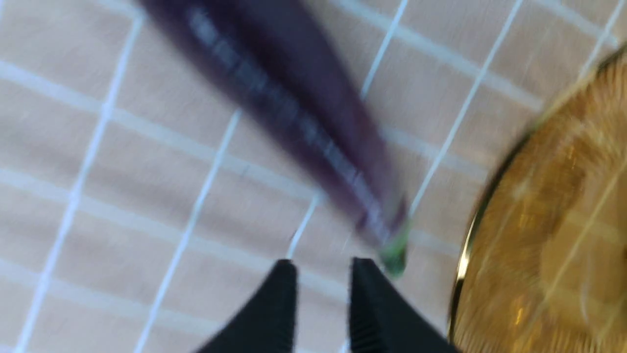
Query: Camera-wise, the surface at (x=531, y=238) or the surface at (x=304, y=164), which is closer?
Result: The surface at (x=304, y=164).
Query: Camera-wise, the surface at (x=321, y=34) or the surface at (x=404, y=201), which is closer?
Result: The surface at (x=321, y=34).
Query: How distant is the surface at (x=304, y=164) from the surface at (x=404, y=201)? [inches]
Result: 2.1 inches.
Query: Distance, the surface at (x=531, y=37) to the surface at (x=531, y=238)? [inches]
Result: 3.9 inches.
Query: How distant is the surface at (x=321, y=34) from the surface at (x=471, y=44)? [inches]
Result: 2.7 inches.
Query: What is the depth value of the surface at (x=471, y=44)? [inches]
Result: 7.9 inches.
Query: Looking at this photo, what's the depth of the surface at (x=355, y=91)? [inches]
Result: 7.7 inches.
